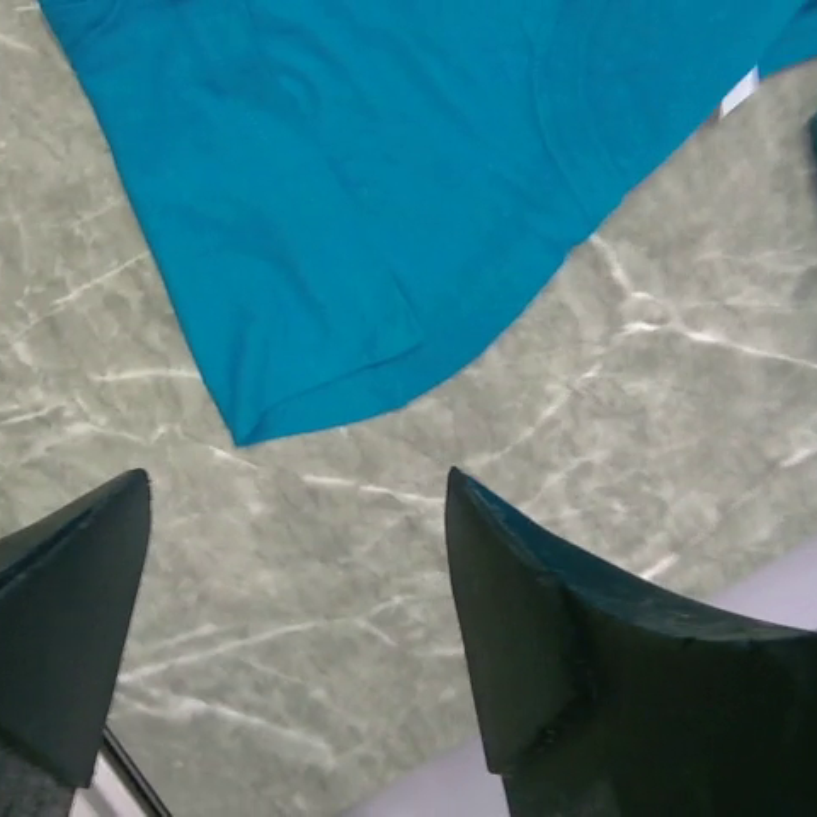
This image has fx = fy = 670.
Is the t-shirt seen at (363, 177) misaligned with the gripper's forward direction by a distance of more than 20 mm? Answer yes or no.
yes

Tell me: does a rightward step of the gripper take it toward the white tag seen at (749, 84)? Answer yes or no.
yes

